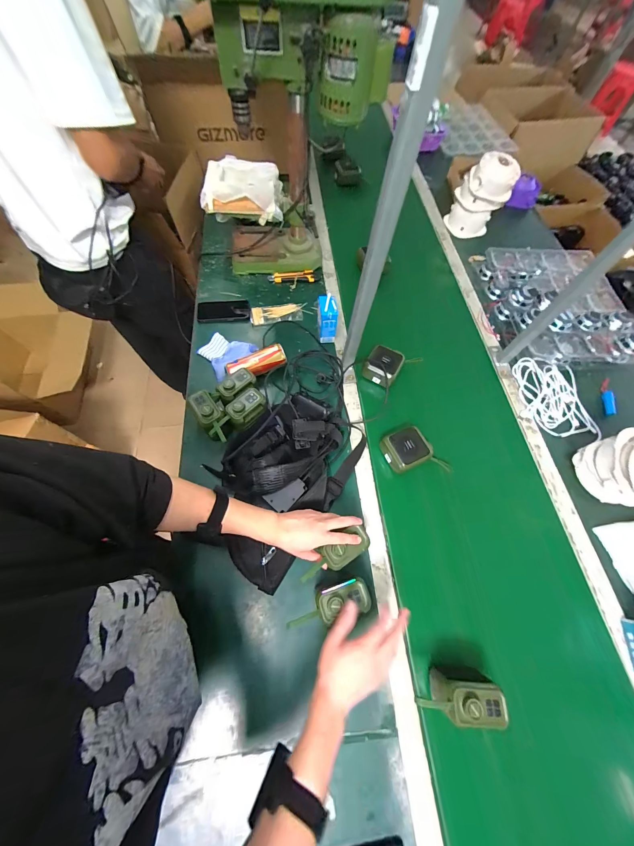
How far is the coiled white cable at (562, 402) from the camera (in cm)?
74.5
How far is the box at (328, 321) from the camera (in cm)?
76.8
